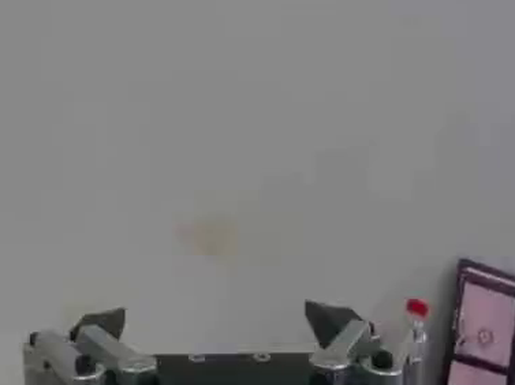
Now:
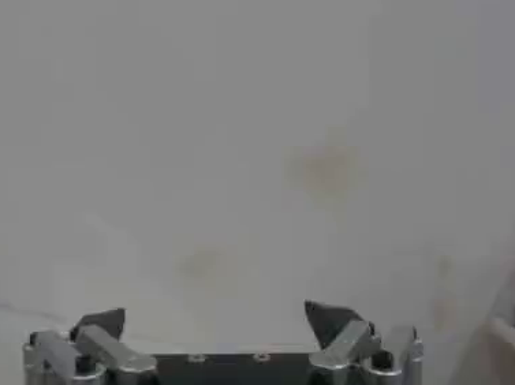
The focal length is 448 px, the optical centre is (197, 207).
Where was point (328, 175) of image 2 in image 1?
[211, 240]
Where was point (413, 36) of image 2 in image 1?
[295, 122]
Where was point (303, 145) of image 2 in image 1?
[190, 209]
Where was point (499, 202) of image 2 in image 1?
[360, 278]
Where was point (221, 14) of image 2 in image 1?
[123, 76]
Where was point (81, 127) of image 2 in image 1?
out of view
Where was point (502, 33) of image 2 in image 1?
[368, 130]
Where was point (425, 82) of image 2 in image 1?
[303, 164]
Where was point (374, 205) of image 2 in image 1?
[252, 272]
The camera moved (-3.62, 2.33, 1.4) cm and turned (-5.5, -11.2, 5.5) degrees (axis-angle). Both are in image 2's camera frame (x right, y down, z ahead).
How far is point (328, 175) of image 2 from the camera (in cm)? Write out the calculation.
In image 1: (211, 240)
Lens distortion: small
Without the rotation = (211, 240) rotated by (5.5, 11.2, -5.5) degrees = (301, 191)
Parallax in x = 301 - 328 = -27 px
Pixels from centre = 301 - 197 = 104 px
Depth = (focal length * move right - pixels from centre * move ahead) / parallax = (448 * (-3.62) - 104 * 1.4) / (-27) = (-1621.76 - 145.6) / (-27) = -1767.36 / (-27) = 65.5 cm
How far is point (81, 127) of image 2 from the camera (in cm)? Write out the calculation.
In image 1: out of view, so can't triangulate
Depth ~ 66.3 cm
